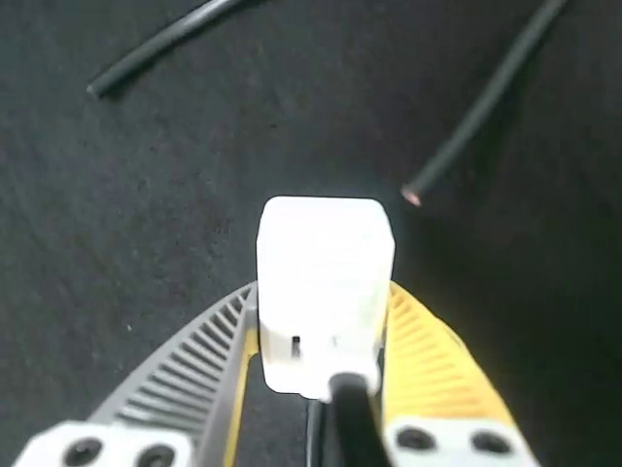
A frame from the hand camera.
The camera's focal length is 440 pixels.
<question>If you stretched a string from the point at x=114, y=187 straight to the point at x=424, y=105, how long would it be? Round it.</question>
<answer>approximately 9 centimetres</answer>
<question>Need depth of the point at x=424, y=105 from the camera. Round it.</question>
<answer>approximately 12 centimetres</answer>
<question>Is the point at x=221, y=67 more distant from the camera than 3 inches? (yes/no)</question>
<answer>yes</answer>
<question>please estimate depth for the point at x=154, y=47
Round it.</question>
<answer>approximately 12 centimetres</answer>
